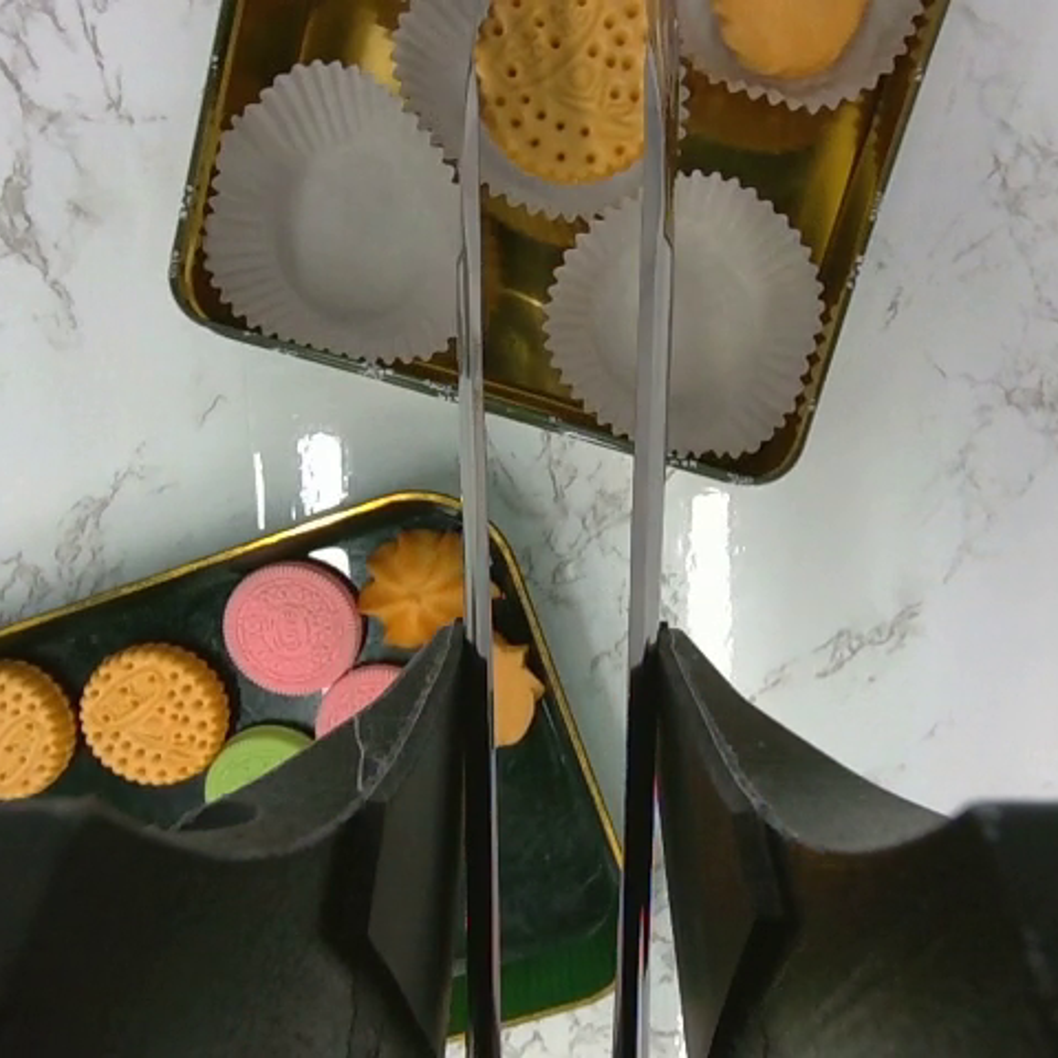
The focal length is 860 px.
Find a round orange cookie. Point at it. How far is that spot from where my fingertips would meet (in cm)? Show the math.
Where the fingertips would meet: at (562, 651), depth ~ 14.9 cm
Round orange cookie: at (153, 710), depth ~ 28.0 cm
Ahead = object depth - fingertip depth = 28.0 - 14.9 = 13.1 cm
Right of the fingertips ~ -13.6 cm
Down from the fingertips ~ 3.8 cm
Straight-line distance = sqrt(ahead**2 + right**2 + down**2) = sqrt(13.1**2 + (-13.6)**2 + 3.8**2) = 19.3 cm
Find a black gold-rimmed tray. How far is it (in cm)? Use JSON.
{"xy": [556, 827], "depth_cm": 29.6}
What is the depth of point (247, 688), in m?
0.289
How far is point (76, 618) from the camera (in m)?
0.279
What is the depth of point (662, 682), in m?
0.131
